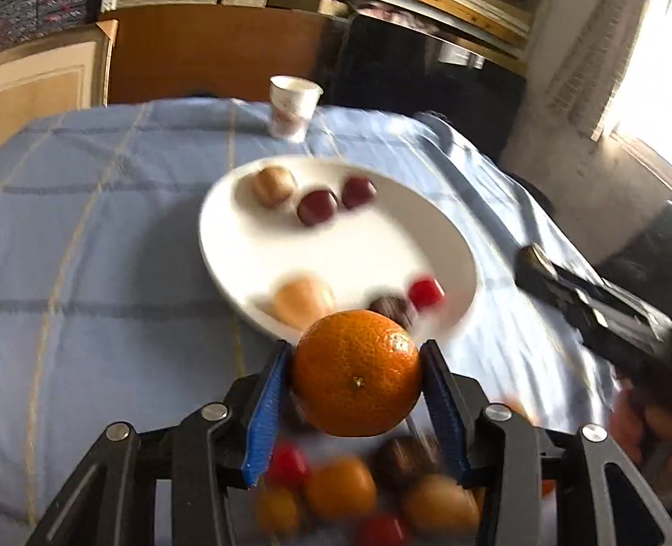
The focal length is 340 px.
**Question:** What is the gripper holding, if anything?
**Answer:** The gripper is holding an orange citrus fruit.

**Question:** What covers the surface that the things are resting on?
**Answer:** They are on a table covered with a blue cloth that has a striped pattern.

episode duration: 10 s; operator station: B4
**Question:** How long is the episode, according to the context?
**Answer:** 10 s

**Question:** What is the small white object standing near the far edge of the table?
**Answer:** A paper cup

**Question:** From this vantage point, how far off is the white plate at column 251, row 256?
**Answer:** 281 mm, roughly.

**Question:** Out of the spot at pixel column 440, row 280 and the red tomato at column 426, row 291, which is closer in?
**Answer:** Going with the red tomato at column 426, row 291.

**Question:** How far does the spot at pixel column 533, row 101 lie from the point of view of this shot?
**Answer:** Depth: 1336 mm.

